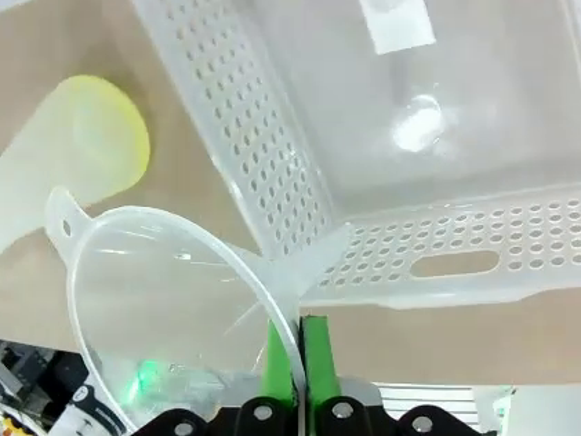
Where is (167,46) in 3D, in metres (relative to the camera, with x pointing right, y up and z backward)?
(-0.064, 0.090, -0.245)

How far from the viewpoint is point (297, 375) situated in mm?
118

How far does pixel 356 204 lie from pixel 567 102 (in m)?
0.160

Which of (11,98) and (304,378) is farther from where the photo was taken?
(11,98)

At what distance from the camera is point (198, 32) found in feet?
0.853

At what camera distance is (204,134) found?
262mm

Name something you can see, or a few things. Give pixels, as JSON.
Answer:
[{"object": "funnel", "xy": [162, 290]}]

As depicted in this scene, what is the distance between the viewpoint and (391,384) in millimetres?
446

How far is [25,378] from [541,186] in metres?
2.005

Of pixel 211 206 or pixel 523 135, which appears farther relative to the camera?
pixel 211 206

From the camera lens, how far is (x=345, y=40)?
282mm

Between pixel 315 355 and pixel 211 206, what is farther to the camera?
pixel 211 206

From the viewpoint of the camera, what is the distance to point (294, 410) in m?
0.111

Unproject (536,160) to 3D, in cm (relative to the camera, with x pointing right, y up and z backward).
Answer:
(15.0, 3.5, -27.7)

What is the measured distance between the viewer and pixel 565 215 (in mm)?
260

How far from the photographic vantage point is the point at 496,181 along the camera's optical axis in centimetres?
29.6

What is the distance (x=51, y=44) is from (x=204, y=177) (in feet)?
0.575

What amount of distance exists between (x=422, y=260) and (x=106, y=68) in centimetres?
27.4
